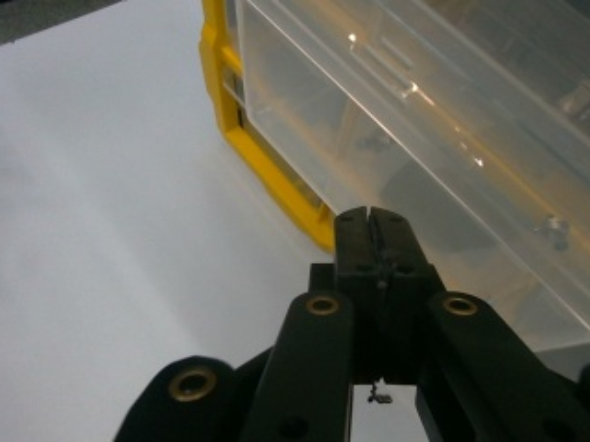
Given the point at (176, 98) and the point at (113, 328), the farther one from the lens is the point at (176, 98).
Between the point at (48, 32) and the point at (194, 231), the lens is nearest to the point at (194, 231).
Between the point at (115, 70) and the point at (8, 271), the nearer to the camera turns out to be the point at (8, 271).
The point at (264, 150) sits 36 centimeters from the camera.
